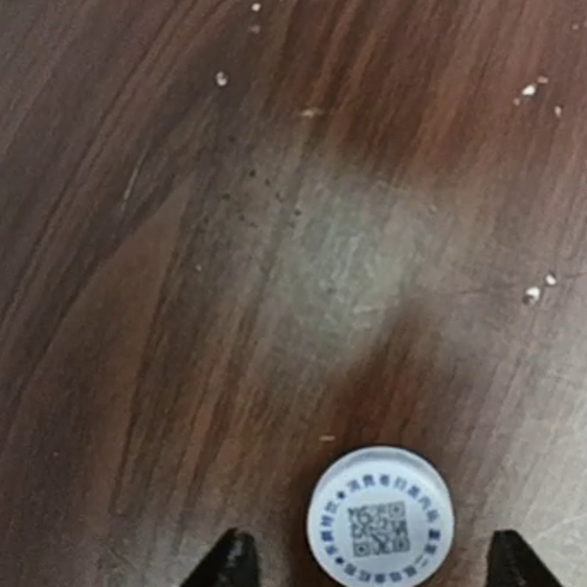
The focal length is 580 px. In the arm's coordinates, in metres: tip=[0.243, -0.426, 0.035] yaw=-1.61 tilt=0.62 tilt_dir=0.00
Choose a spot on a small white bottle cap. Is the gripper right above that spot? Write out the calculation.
Small white bottle cap: pixel (379, 524)
Where the gripper would land: (374, 535)
Offset right in the picture ≈ 0.001 m
Offset up in the picture ≈ 0.003 m
Picture right, in the arm's axes = (cos(yaw), sin(yaw)) = (cos(-1.61), sin(-1.61)) = (-0.039, -0.999)
Picture up, in the arm's axes = (-sin(yaw), cos(yaw)) = (0.999, -0.039)
Move = offset right × picture right + offset up × picture up = 0.001 × (-0.039, -0.999) + 0.003 × (0.999, -0.039) = (0.003, -0.001) m
New position = tip + move = (0.243, -0.426) + (0.003, -0.001) = (0.246, -0.427) m
Distance to move = √(0.003² + (-0.001)²) = 0.003 m
Lined up (within 0.02 m)? 0.003 < 0.02, so yes
